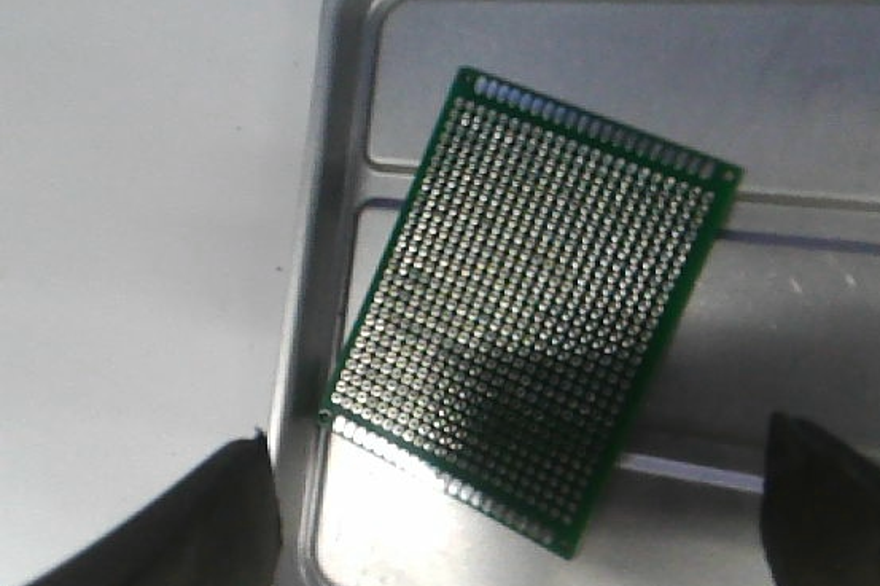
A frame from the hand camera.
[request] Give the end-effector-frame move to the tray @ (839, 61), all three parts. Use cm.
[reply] Right: 5.8 centimeters, up: 5.6 centimeters and forward: 5.2 centimeters
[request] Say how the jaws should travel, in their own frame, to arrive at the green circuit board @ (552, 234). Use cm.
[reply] Right: 0.6 centimeters, up: 2.3 centimeters and forward: 5.2 centimeters
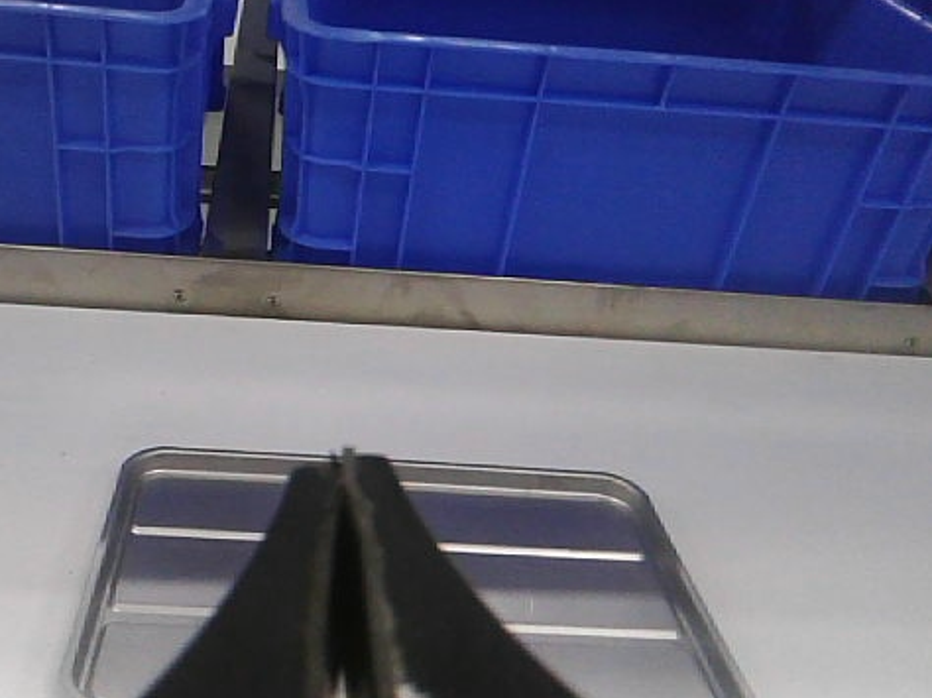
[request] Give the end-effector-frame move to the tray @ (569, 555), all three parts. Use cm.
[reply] Right: 9.8 centimeters, down: 18.6 centimeters and forward: 24.4 centimeters
